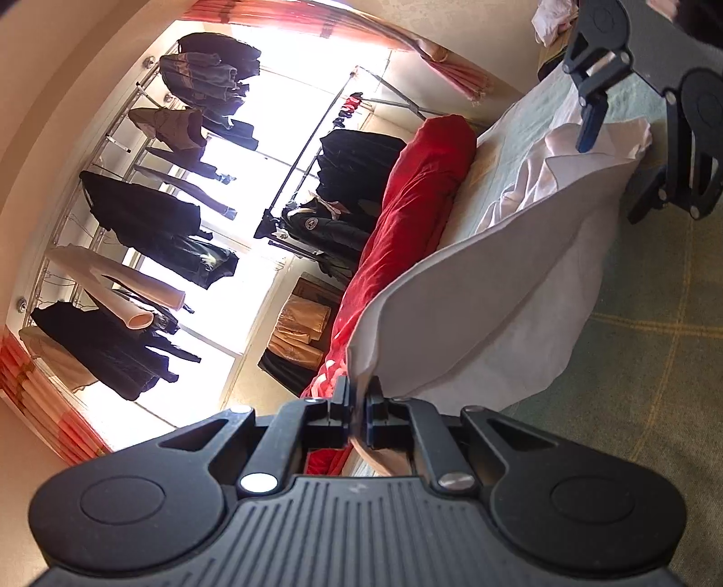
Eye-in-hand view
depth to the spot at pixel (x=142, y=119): 1.41 m
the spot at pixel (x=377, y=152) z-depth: 1.77 m
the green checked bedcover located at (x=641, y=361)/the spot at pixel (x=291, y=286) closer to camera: The green checked bedcover located at (x=641, y=361)
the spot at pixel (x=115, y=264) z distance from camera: 1.69 m
